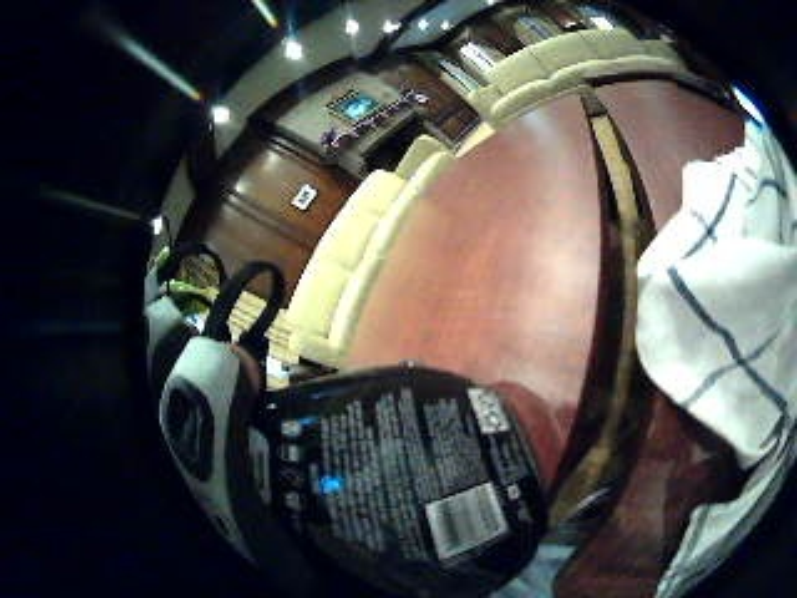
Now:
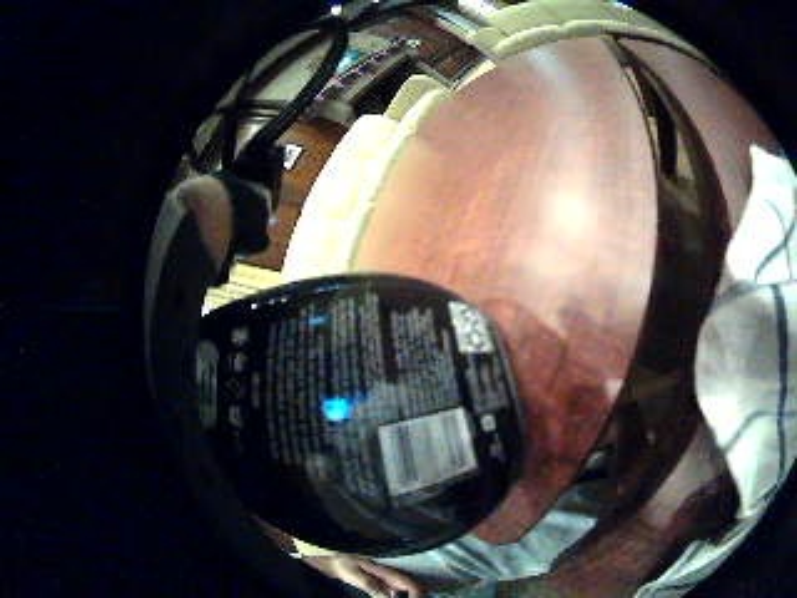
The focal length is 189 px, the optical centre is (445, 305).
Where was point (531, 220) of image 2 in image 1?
[513, 272]
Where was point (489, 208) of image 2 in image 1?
[482, 264]
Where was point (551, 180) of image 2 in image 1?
[528, 240]
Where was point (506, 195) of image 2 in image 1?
[496, 254]
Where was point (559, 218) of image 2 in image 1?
[532, 268]
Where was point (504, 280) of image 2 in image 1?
[493, 318]
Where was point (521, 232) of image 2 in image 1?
[506, 281]
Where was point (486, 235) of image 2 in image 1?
[480, 285]
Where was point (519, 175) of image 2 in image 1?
[505, 237]
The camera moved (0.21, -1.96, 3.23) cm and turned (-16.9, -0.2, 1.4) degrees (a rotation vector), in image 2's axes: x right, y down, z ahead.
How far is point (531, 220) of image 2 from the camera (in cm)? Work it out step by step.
Match in image 1: (513, 272)
Lens distortion: too large to triangulate
Depth ≈ 11.0 cm
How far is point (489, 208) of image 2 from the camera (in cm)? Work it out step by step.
Match in image 1: (482, 264)
Lens distortion: too large to triangulate
Depth ≈ 14.5 cm
